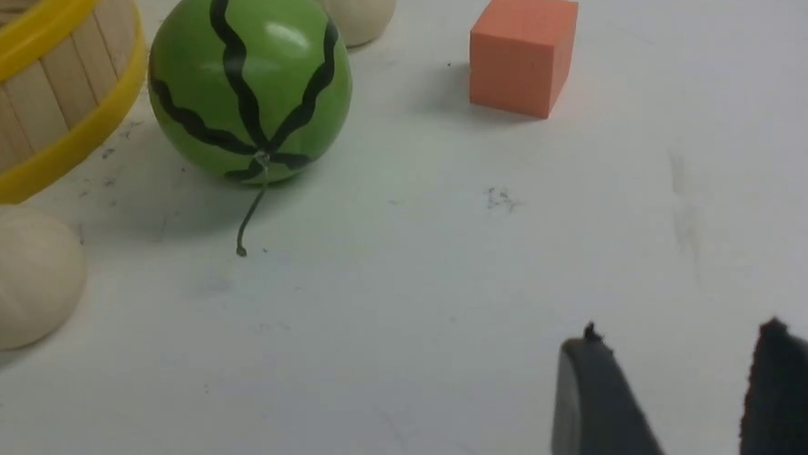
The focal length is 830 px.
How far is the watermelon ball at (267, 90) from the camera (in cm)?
28.9
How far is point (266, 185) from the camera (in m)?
0.31
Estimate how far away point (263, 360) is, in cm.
25.7
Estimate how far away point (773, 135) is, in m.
0.31
